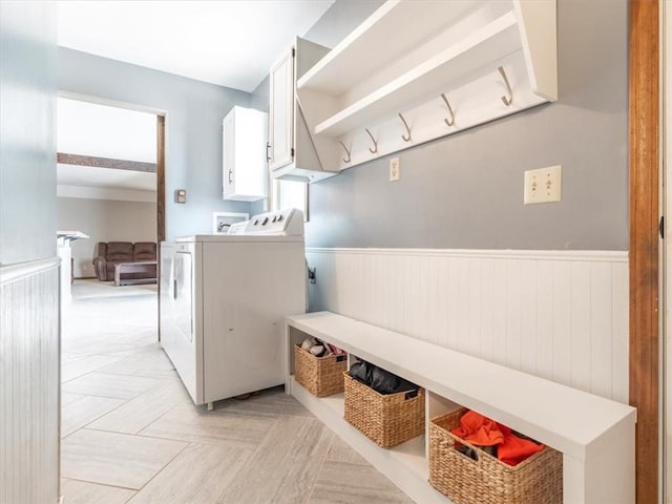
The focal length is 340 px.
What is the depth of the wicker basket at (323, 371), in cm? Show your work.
Edges: (293, 371), (346, 371)
Real span ≈ 26.9 cm
Span in the image = 346 − 293 = 53 px
Distance = focal length × real span ÷ span in the image = 340 × 26.9 ÷ 53 = 172.6 cm
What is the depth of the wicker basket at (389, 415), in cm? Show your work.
Edges: (344, 410), (425, 410)
Real span ≈ 31.2 cm
Span in the image = 425 − 344 = 81 px
Distance = focal length × real span ÷ span in the image = 340 × 31.2 ÷ 81 = 131.0 cm
